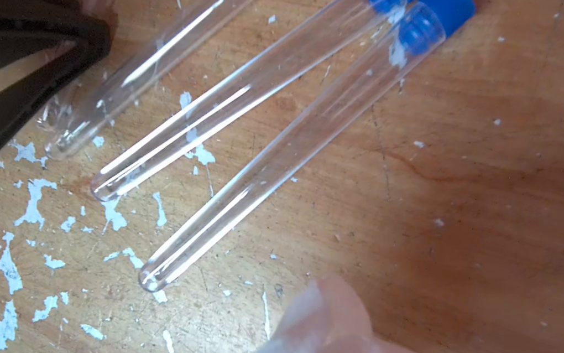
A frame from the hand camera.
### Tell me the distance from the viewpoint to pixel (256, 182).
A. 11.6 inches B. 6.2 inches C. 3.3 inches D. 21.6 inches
B.

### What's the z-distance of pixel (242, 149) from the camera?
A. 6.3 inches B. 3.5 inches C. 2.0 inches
A.

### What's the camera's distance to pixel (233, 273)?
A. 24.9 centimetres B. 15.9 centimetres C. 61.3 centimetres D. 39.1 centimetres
B.

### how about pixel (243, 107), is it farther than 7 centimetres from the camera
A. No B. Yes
B.

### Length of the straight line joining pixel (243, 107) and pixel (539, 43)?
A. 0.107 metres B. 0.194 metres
A.

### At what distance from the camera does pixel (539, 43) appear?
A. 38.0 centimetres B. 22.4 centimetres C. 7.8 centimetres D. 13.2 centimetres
D.

